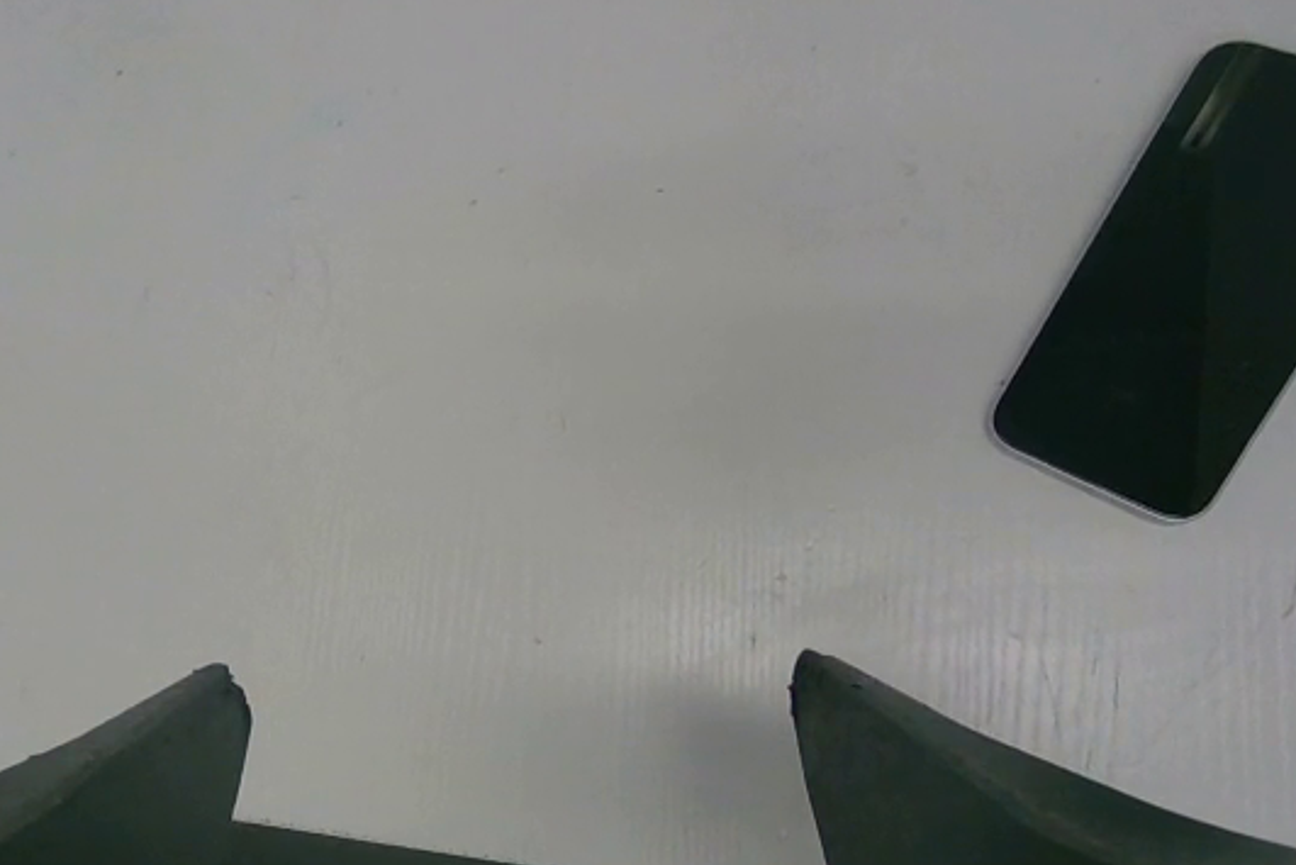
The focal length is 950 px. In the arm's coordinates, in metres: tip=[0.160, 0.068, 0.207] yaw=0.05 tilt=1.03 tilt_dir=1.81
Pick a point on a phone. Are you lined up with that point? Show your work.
Phone: at (1165, 354)
Going straight down, the gripper lands at: (696, 672)
Error right in the image ≈ 0.152 m
Error up in the image ≈ 0.100 m
Image right, in the arm's axes = (cos(yaw), sin(yaw)) = (cos(0.05), sin(0.05)) = (0.999, 0.050)
Image up, in the arm's axes = (-sin(yaw), cos(yaw)) = (-0.050, 0.999)
Move = error right × image right + error up × image up = 0.152 × (0.999, 0.050) + 0.100 × (-0.050, 0.999) = (0.147, 0.107) m
New position = tip + move = (0.160, 0.068) + (0.147, 0.107) = (0.307, 0.175) m
Distance to move = √(0.147² + 0.107²) = 0.182 m
Lined up (within 0.02 m)? 0.182 ≥ 0.02, so no
